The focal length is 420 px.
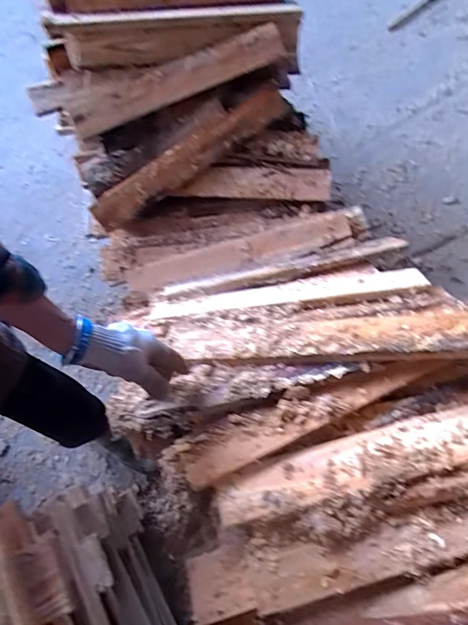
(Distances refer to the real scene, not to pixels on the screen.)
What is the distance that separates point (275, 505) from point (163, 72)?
909mm

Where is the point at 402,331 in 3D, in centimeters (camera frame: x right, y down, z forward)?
(23.4, 2.7, 57.9)

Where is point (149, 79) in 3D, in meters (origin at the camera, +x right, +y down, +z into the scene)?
(-0.193, -0.529, 0.951)

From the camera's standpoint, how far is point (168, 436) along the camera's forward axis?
0.666 m

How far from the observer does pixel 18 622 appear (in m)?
0.389

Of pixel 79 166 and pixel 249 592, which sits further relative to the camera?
pixel 79 166

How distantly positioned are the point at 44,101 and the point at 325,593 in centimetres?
120.0

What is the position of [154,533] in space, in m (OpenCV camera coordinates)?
(-0.181, 0.503, 0.956)

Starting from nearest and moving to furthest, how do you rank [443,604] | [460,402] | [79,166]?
[443,604], [460,402], [79,166]

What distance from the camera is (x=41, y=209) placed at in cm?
133.4

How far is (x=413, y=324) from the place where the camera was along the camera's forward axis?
1.908 ft

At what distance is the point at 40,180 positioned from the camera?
137.3cm

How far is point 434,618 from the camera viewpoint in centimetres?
46.4

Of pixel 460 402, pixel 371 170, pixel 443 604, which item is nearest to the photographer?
pixel 443 604

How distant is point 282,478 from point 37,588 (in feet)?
0.967

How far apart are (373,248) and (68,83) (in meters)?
0.868

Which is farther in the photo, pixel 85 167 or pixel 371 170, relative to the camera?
pixel 371 170

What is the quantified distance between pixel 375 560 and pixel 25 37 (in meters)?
1.940

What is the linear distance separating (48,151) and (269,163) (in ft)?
2.820

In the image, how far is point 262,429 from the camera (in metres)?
0.578

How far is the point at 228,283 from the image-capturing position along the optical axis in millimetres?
839

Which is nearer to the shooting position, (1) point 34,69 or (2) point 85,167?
(2) point 85,167

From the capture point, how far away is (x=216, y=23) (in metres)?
0.955
